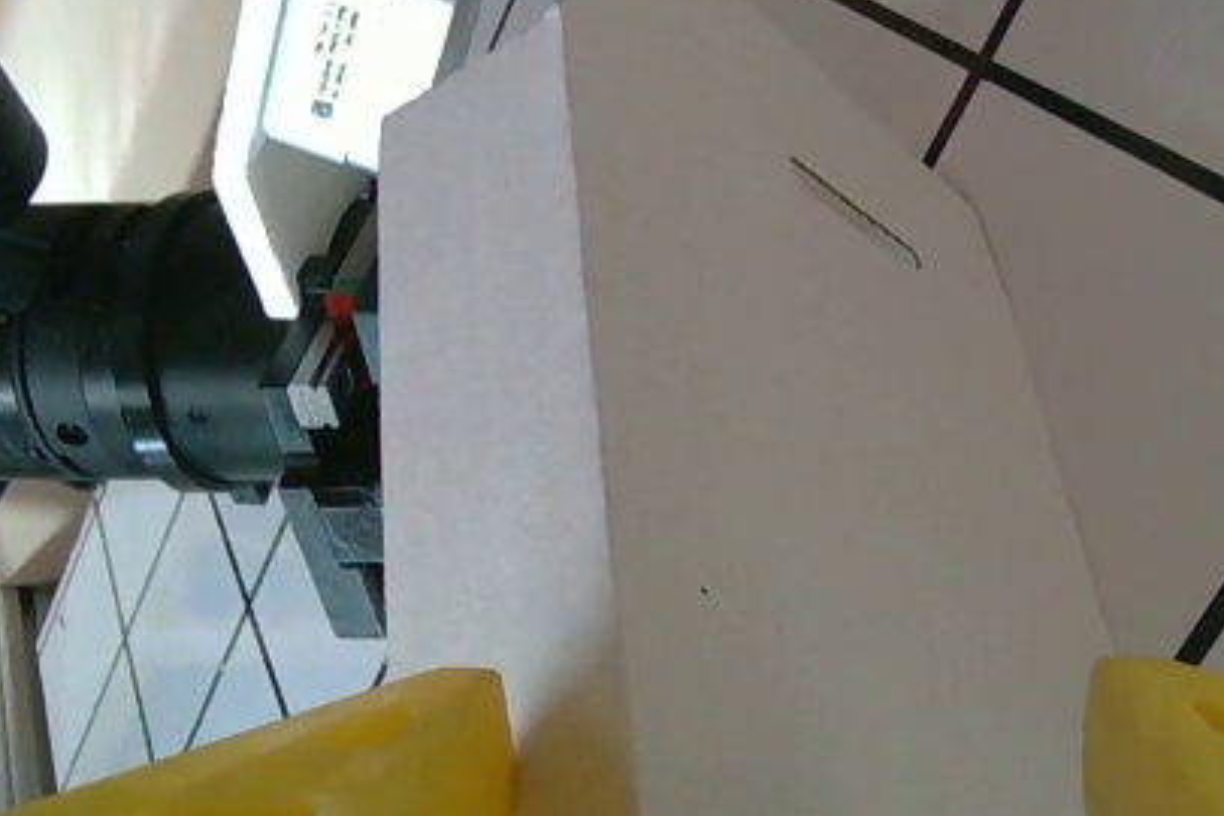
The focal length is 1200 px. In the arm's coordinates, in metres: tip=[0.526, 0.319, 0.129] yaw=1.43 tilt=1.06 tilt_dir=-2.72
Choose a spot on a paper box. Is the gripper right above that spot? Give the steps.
Paper box: pixel (726, 491)
Where the gripper would land: (796, 725)
Gap right in the image ≈ -0.011 m
Gap up in the image ≈ 0.021 m
Image right, in the arm's axes = (cos(yaw), sin(yaw)) = (cos(1.43), sin(1.43)) = (0.140, 0.990)
Image up, in the arm's axes = (-sin(yaw), cos(yaw)) = (-0.990, 0.140)
Move = gap right × image right + gap up × image up = -0.011 × (0.140, 0.990) + 0.021 × (-0.990, 0.140) = (-0.022, -0.008) m
Target = tip + move = (0.526, 0.319) + (-0.022, -0.008) = (0.504, 0.311) m
Distance to move = √((-0.022)² + (-0.008)²) = 0.023 m
Lined up (within 0.02 m)? 0.023 ≥ 0.02, so no
